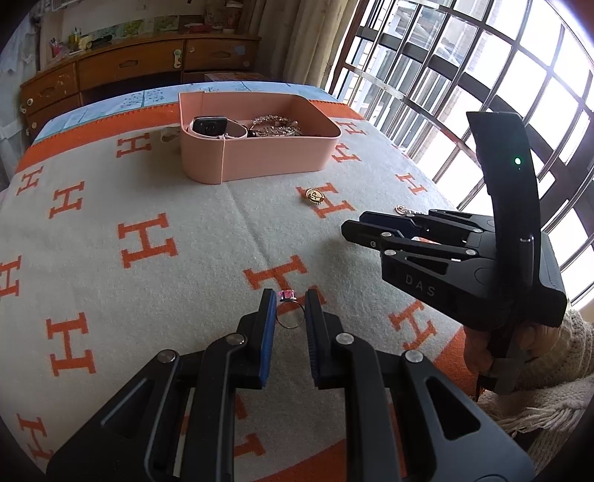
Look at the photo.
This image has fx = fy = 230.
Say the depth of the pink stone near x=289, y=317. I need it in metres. 0.149 metres
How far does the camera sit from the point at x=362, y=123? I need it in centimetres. 40.8 centimetres
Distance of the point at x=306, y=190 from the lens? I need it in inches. 8.9 inches
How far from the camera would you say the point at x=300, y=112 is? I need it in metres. 0.296 metres
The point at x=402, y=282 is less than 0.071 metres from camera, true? No
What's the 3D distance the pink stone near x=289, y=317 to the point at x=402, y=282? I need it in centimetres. 7.8 centimetres
